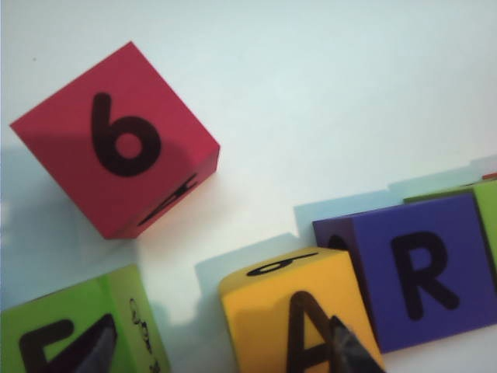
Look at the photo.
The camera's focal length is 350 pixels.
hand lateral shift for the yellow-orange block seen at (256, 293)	right 0.4 in
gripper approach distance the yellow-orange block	0.9 in
